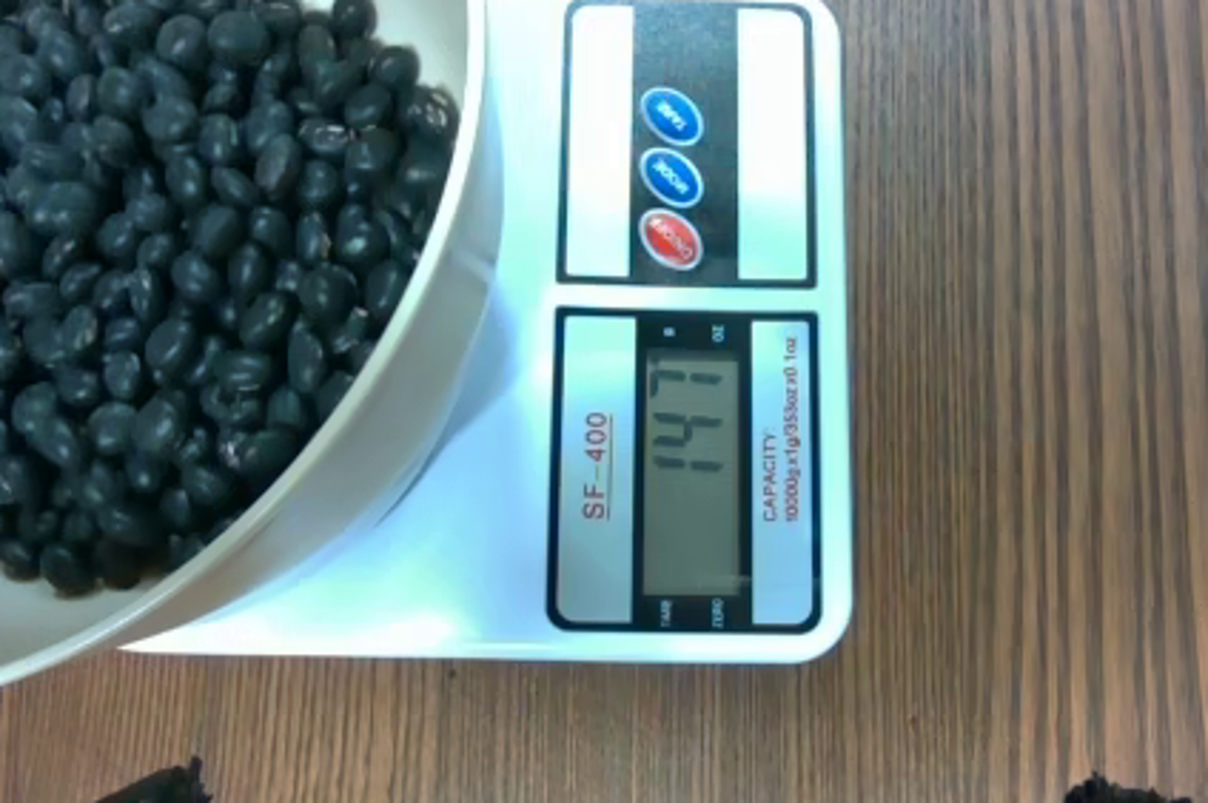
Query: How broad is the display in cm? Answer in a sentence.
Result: It's about 2.0 centimeters across.
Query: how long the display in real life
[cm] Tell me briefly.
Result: Roughly 5.2 centimeters.
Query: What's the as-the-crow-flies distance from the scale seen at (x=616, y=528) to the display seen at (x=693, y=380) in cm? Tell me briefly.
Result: roughly 3.5 centimeters
